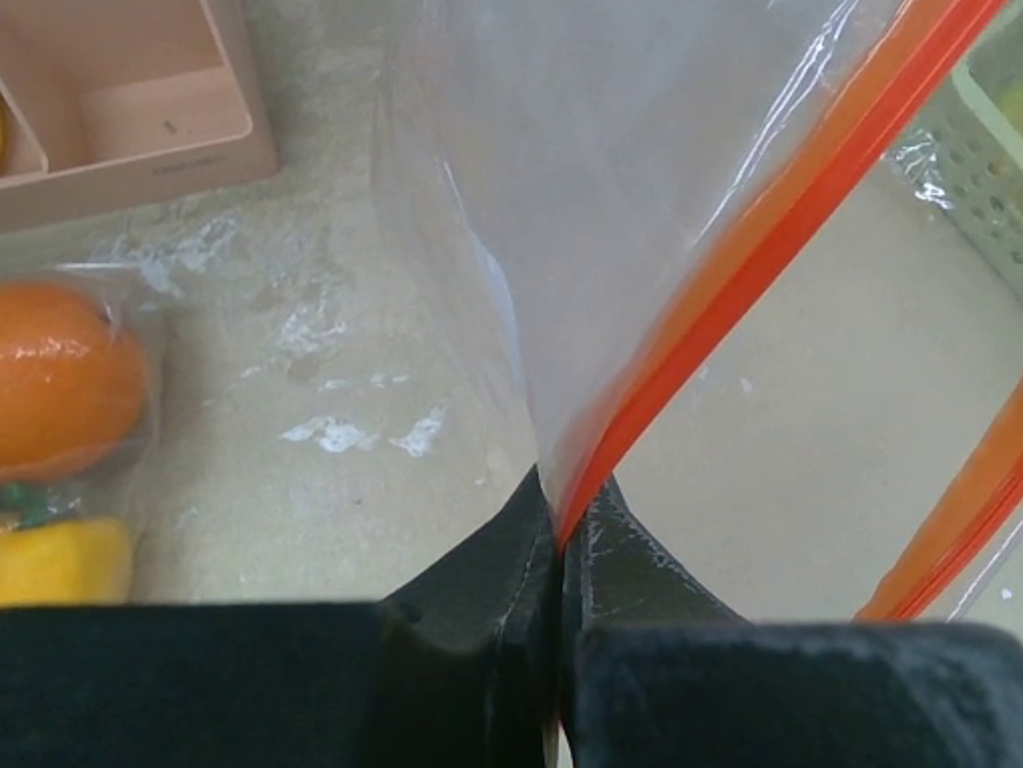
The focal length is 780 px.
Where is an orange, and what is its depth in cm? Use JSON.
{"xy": [53, 372], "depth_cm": 27.7}
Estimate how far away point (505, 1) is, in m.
0.347
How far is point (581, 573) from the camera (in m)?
0.087
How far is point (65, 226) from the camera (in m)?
0.355
